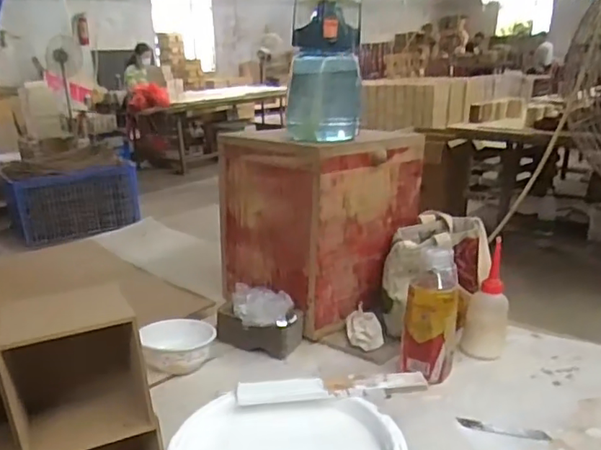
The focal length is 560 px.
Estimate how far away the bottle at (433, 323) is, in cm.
77.2
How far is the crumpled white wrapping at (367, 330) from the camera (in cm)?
89.2
